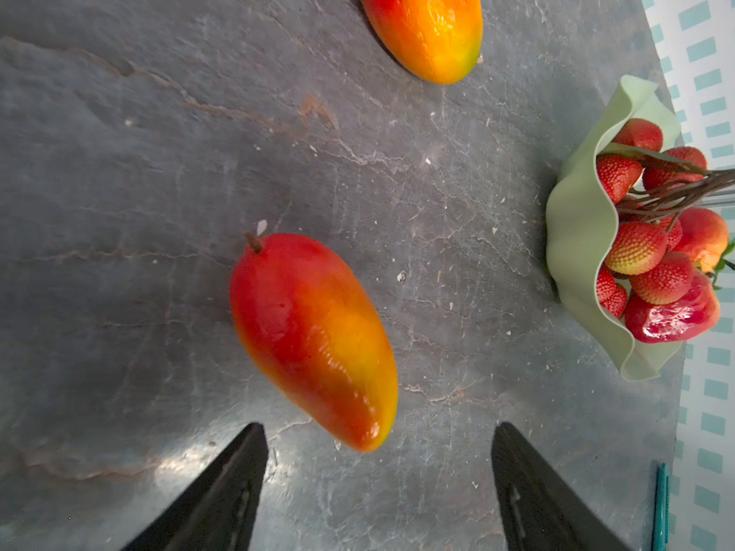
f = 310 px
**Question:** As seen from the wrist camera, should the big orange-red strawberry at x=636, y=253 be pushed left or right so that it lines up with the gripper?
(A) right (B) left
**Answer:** B

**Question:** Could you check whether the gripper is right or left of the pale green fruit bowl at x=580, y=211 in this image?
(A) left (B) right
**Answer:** A

